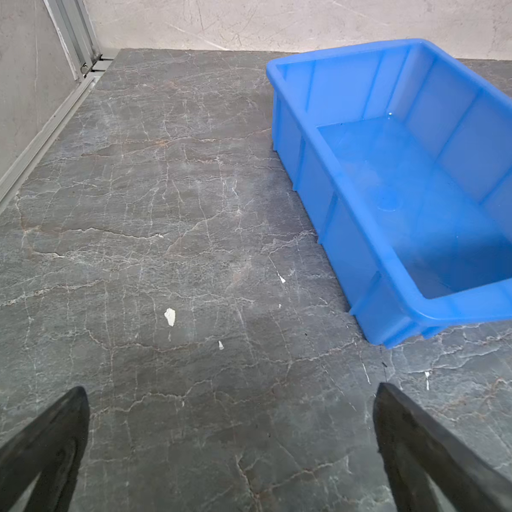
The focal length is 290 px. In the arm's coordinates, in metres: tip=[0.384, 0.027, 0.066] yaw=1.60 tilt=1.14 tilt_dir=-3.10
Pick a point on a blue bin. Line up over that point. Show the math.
Blue bin: at (472, 221)
Where the gripper would land: (232, 439)
Error right in the picture ≈ 0.166 m
Error up in the picture ≈ 0.115 m
Picture right, in the arm's axes = (cos(yaw), sin(yaw)) = (cos(1.60), sin(1.60)) = (-0.029, 1.000)
Picture up, in the arm's axes = (-sin(yaw), cos(yaw)) = (-1.000, -0.029)
Move = error right * picture right + error up * picture up = 0.166 * (-0.029, 1.000) + 0.115 * (-1.000, -0.029) = (-0.120, 0.163) m
New position = tip + move = (0.384, 0.027) + (-0.120, 0.163) = (0.264, 0.190) m
Distance to move = sqrt((-0.120)^2 + 0.163^2) = 0.202 m
Lined up before the move (within 0.02 m)? 0.202 >= 0.02, so no
